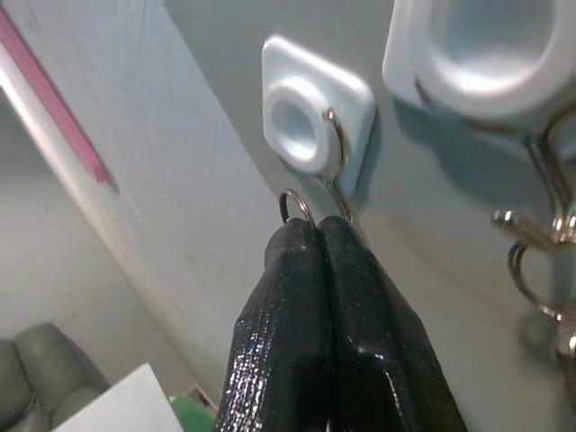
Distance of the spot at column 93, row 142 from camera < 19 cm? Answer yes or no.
No
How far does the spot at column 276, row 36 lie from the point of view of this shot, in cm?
Roughly 10.4 cm.
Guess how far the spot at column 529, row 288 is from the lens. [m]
0.078 m or so.
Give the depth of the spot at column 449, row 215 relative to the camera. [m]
0.086 m or so.
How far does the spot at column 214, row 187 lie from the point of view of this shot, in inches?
Its depth is about 8.6 in.
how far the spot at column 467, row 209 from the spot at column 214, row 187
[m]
I get 0.160 m.
